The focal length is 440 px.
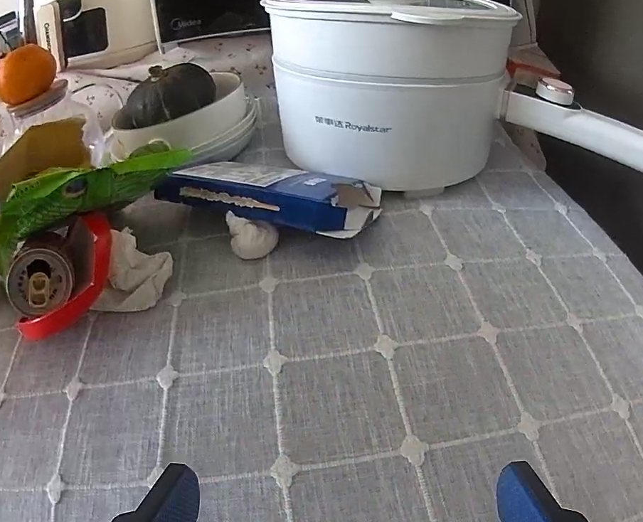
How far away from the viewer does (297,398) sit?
0.245 m

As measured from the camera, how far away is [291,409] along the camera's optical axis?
24.0 centimetres

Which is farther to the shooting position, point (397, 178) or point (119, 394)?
point (397, 178)

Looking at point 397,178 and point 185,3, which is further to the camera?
point 185,3

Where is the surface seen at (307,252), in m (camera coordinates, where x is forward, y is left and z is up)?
(0.346, 0.011, 0.007)

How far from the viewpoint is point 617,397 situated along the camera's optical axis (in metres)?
0.225

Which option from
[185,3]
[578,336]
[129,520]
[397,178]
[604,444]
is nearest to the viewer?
[129,520]

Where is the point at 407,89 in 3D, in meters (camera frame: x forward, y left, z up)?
(0.322, -0.064, 0.137)

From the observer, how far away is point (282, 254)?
345mm

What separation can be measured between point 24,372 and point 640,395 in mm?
436

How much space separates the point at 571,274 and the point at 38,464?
0.411 m

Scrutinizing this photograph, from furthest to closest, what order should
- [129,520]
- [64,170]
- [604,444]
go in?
[64,170]
[604,444]
[129,520]

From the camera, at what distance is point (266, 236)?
335 mm

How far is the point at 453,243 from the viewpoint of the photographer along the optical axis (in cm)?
34.8

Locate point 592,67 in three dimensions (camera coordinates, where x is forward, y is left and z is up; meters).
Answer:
(0.545, -0.406, 0.328)

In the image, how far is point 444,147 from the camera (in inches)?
14.33

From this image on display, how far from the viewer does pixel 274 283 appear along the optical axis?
1.053ft

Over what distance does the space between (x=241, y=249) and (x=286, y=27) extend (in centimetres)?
19.3

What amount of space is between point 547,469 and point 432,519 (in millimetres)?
73

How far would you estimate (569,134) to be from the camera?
0.339m

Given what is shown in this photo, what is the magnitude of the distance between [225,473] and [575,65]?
0.759 metres

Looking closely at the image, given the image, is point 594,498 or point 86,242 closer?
point 594,498

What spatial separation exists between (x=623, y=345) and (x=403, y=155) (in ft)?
0.759
